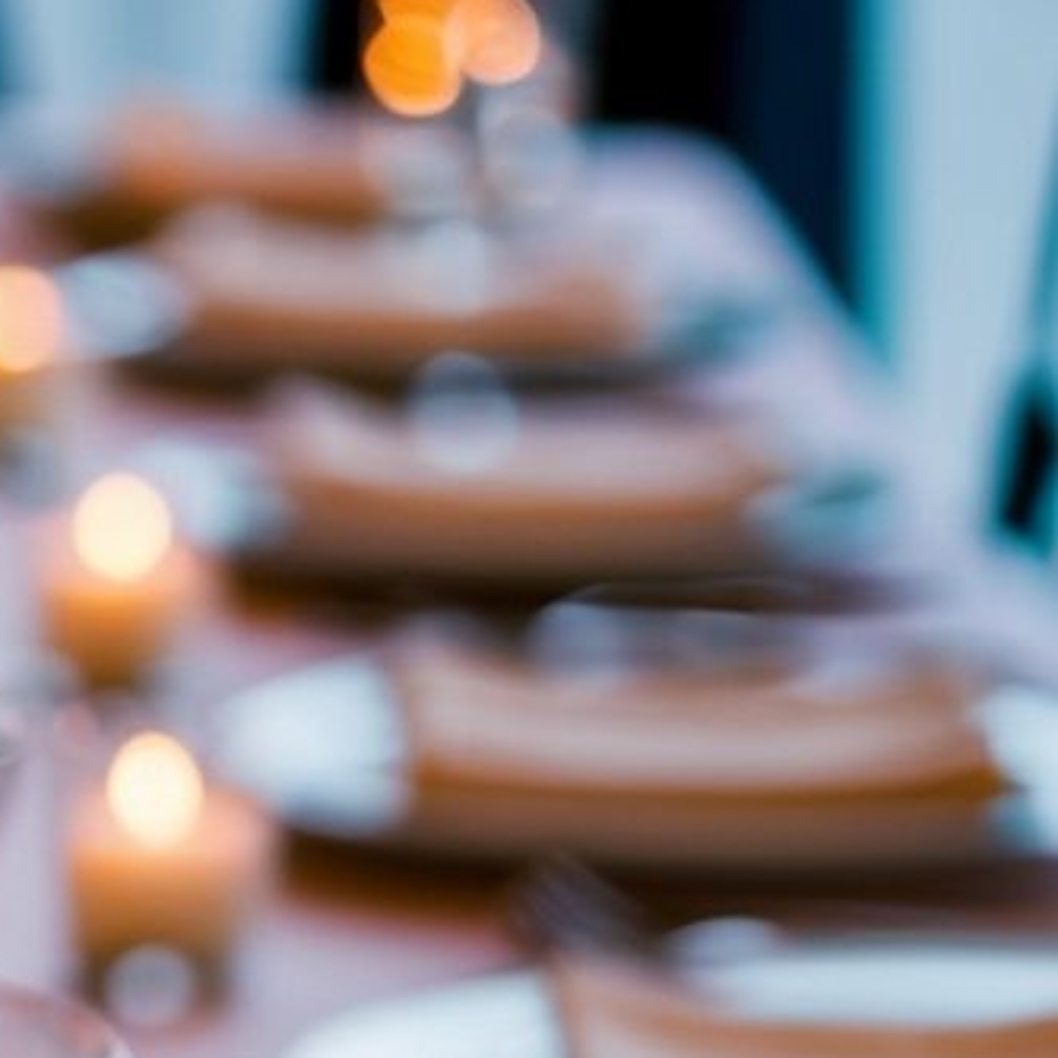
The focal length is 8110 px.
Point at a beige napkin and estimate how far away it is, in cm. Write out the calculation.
Pixel: (695, 730)
Edges: (400, 714), (986, 745)
Span in pixels = √((986 − 400)² + (745 − 714)²) = 587 px
Physical span ≈ 15.9 cm
Distance from the camera = focal length × physical span / span in pixels = 8110 × 15.9 / 587 = 219.7 cm
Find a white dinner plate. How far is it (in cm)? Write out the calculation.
Pixel: (536, 552)
Edges: (197, 536), (882, 530)
Span in pixels = √((882 − 197)² + (536 − 530)²) = 685 px
Physical span ≈ 21.8 cm
Distance from the camera = focal length × physical span / span in pixels = 8110 × 21.8 / 685 = 258.1 cm
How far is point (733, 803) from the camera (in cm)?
214.4
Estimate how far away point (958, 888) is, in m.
2.130
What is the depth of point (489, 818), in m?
2.147
